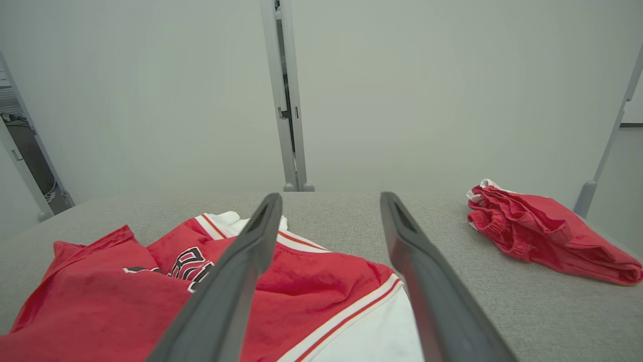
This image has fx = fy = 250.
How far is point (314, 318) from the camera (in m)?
0.234
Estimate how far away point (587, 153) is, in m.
0.731
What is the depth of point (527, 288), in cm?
26.3
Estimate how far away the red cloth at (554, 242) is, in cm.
29.9
